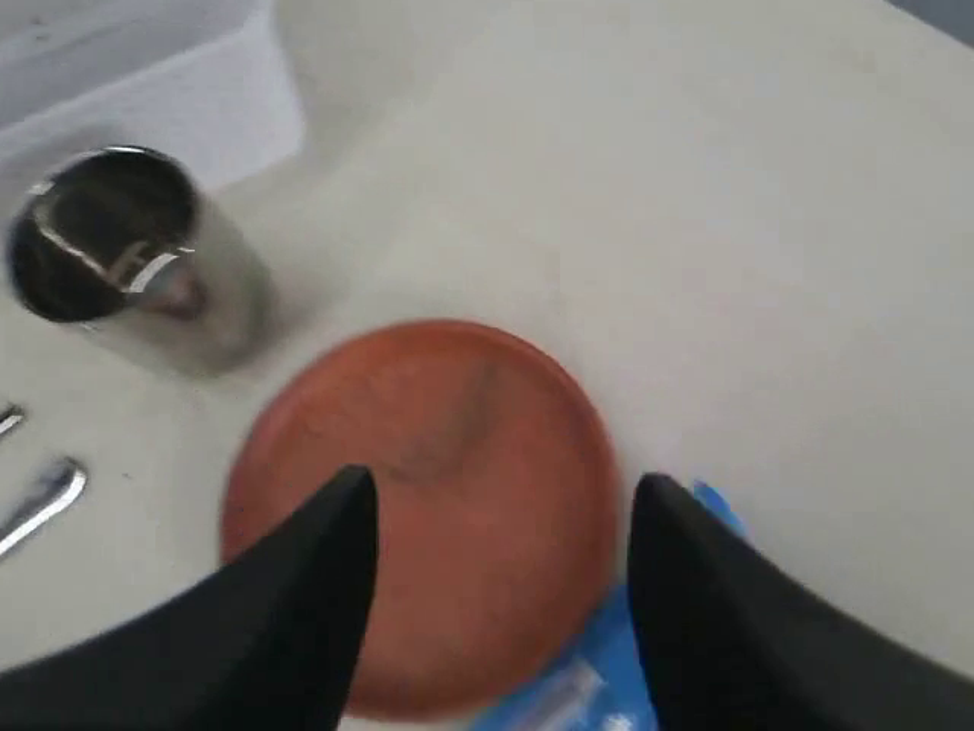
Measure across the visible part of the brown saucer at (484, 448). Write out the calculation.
Physical size ≈ 13.8 cm
Opposite edges: (312, 366), (553, 654)
Apparent size = √((553 − 312)² + (654 − 366)²) = 376 px
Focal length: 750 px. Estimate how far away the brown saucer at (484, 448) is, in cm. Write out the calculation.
Depth = focal length × physical size / apparent size = 750 × 13.8 / 376 = 27.5 cm
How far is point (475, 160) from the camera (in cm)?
33.7
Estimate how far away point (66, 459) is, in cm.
30.9
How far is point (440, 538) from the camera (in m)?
0.28
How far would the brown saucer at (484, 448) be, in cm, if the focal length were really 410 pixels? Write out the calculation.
Depth = focal length × physical size / apparent size = 410 × 13.8 / 376 = 15.0 cm
